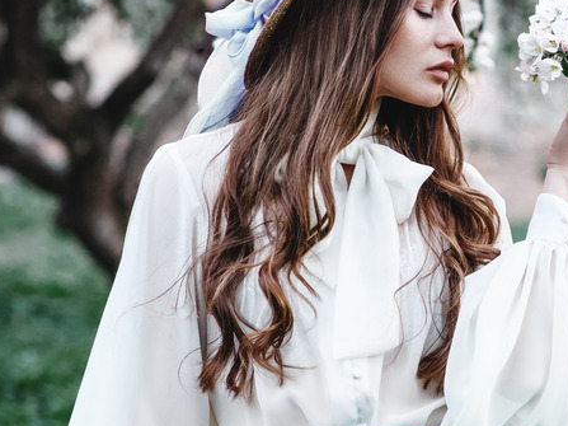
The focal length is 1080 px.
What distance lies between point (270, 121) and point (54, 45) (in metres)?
6.61

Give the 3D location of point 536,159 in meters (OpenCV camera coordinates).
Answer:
(5.01, -1.06, 21.02)

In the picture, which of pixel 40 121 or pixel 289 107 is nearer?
pixel 289 107

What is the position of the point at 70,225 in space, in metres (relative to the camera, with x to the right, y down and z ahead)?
(-1.20, 0.07, 6.17)

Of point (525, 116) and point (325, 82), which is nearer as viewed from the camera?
point (325, 82)

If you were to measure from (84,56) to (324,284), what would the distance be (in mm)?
6180

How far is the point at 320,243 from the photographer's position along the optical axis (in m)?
1.72

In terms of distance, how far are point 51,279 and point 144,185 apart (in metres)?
10.0

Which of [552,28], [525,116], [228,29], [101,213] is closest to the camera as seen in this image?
[552,28]

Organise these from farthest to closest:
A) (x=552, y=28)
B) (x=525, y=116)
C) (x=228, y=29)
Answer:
(x=525, y=116), (x=228, y=29), (x=552, y=28)

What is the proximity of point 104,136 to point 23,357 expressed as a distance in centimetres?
203

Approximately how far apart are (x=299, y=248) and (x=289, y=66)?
0.31 meters

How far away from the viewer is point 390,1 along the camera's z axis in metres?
1.68

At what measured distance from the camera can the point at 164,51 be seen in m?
5.85

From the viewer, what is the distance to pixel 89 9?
8546 millimetres

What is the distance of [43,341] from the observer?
8026 millimetres

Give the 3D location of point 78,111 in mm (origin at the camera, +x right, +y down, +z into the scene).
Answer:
(-1158, -575, 6171)

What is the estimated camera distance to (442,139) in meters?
1.89

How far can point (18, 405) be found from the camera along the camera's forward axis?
6.21 meters

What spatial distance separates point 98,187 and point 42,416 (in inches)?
50.4

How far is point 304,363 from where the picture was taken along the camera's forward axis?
1690 millimetres

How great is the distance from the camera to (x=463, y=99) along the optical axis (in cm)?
210

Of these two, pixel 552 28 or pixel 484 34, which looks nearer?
pixel 552 28
